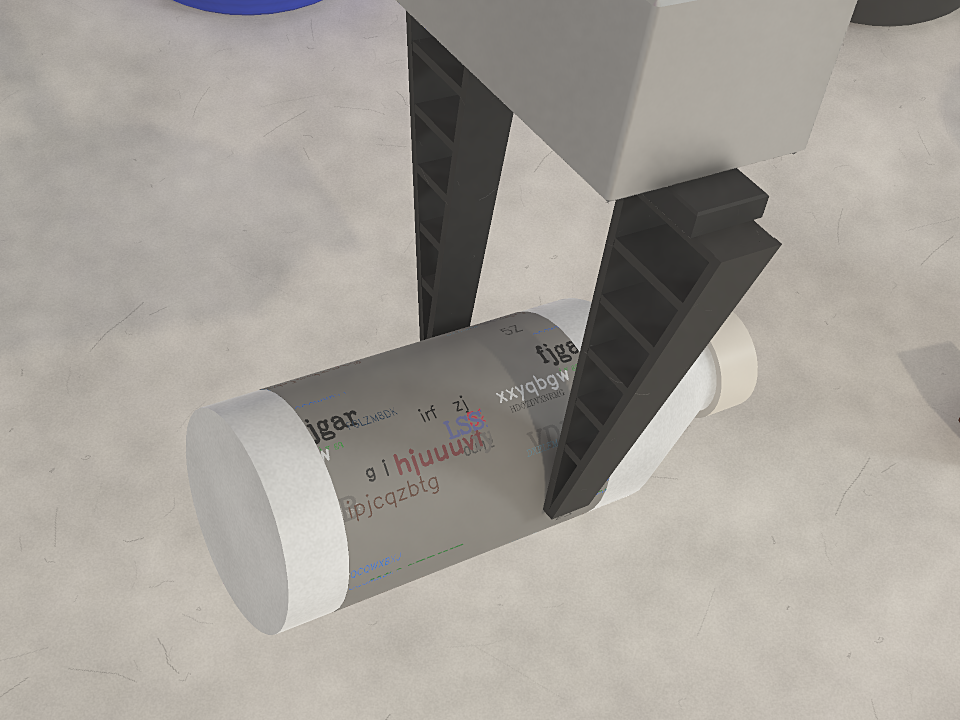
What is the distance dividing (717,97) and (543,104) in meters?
0.032

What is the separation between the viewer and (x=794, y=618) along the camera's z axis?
0.496m

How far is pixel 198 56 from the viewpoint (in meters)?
0.673

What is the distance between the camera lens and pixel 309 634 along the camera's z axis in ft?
1.595

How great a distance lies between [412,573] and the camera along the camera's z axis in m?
0.335

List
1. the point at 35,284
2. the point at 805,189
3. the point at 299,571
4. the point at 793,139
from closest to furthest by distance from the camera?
the point at 793,139 → the point at 299,571 → the point at 35,284 → the point at 805,189

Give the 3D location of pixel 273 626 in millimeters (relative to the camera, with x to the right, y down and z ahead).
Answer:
(-47, 61, 326)

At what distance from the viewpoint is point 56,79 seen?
66.0cm

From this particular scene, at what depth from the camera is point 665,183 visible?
0.264 metres

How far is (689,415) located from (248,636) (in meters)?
0.189

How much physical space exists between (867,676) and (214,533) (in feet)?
0.808

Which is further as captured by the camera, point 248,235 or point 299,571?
point 248,235

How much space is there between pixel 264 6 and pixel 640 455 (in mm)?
407

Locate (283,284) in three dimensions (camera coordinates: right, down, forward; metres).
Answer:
(-0.080, -0.031, 0.585)

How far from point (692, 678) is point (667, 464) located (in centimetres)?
8.7

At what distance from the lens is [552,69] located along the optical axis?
0.859 feet

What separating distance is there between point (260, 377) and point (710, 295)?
0.309m

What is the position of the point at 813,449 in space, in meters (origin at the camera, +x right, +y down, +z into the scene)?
(0.126, 0.034, 0.541)

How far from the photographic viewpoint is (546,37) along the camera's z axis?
0.856 ft

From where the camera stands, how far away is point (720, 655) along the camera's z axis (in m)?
0.486

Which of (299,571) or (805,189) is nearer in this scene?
(299,571)

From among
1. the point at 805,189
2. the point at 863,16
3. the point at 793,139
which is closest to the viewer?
the point at 793,139
